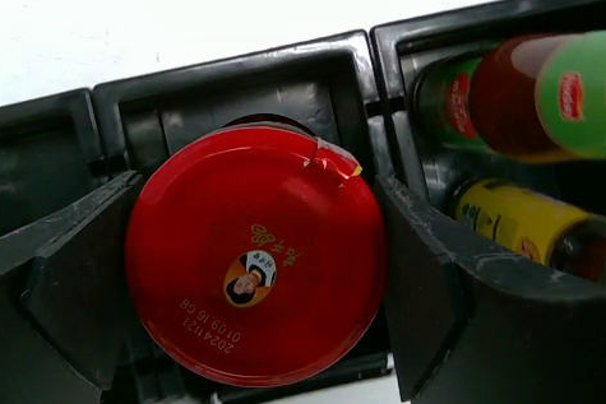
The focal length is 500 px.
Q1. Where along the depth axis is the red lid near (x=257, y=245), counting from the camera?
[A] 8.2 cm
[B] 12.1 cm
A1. B

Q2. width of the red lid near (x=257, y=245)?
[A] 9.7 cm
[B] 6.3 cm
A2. B

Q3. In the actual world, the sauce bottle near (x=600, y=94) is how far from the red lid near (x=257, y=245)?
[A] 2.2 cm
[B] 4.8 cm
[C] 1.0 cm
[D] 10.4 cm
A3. D

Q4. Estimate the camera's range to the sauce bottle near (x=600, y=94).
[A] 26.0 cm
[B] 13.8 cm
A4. B

